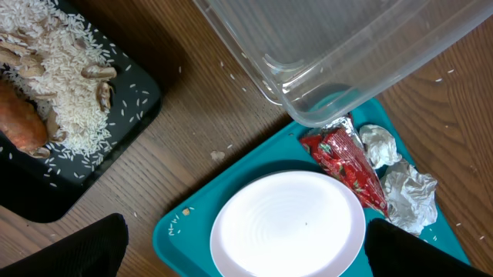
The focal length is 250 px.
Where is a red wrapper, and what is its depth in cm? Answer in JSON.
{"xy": [333, 149], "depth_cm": 25.3}
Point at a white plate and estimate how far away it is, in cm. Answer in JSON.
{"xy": [290, 226], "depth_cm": 30.8}
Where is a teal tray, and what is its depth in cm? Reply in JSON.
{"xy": [280, 155], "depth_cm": 27.9}
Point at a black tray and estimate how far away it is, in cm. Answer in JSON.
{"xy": [40, 201], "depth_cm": 25.5}
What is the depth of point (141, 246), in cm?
30.8
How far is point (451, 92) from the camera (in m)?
0.279
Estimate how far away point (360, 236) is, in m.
0.306
